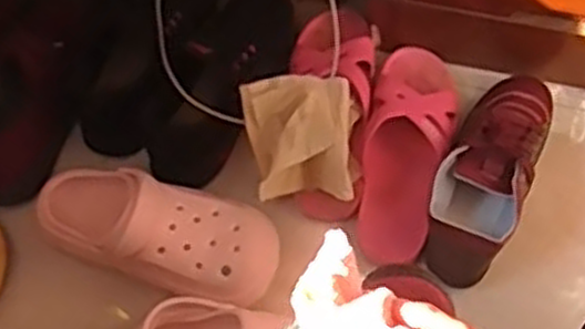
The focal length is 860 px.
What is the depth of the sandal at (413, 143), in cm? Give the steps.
Edge pixels: (425, 49), (379, 266)
Real span parallel to the image plane ≈ 23.5 cm
Span in pixels = √((425 − 379)² + (266 − 49)²) = 222 px
Depth = focal length × real span ÷ span in pixels = 860 × 23.5 ÷ 222 = 91.0 cm
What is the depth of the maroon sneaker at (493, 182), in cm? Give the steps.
Edge pixels: (521, 75), (447, 286)
Real span parallel to the image plane ≈ 23.2 cm
Span in pixels = √((521 − 447)² + (286 − 75)²) = 224 px
Depth = focal length × real span ÷ span in pixels = 860 × 23.2 ÷ 224 = 89.1 cm
